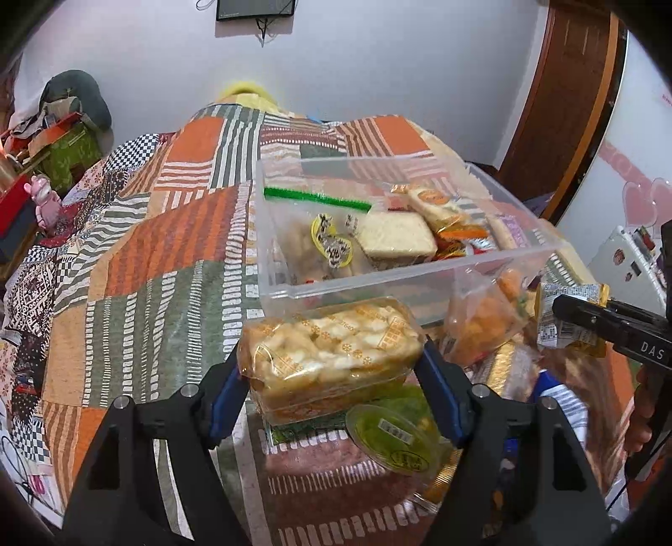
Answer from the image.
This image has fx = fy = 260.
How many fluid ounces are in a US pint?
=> There are 16 US fluid ounces in a US pint.
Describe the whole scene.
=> A black two-jawed gripper holds a wrapped snack over a patchwork cloth, with a clear plastic bin of packaged food just behind it. More snack packets lie around the bin, and a second black gripper with a hand on it is at the right, by another packet. Behind them are a pale wall, a brown door and a pile of assorted items on the left.
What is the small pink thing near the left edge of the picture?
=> A small pink animal figure
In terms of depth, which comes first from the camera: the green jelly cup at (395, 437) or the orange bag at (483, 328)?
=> green jelly cup
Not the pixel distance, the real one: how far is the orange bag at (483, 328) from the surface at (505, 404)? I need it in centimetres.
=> 8.8
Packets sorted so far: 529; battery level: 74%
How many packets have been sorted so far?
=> So far, 529 packets have been sorted.
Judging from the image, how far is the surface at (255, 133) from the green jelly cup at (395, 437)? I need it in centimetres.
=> 60.3
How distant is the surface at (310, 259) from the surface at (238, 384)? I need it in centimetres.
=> 8.9
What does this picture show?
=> A black gripper holds a clear-wrapped snack in front of a plastic bin of packaged food on a patchwork-covered surface.
